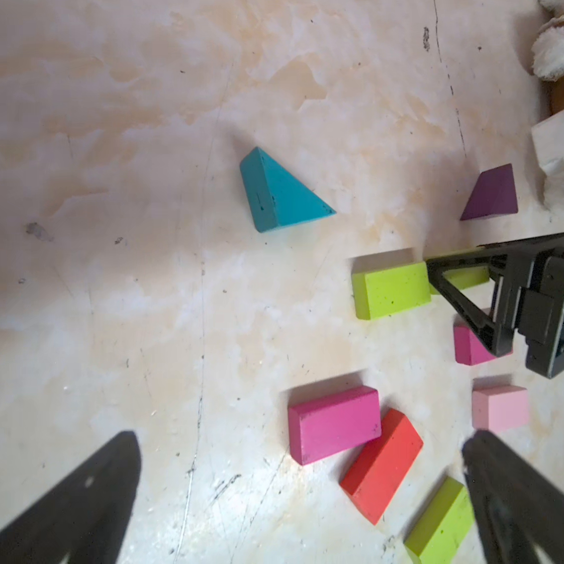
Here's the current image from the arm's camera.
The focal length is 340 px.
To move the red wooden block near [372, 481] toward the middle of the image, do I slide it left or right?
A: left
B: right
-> A: left
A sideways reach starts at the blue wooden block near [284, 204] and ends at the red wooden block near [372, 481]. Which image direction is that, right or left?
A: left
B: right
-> B: right
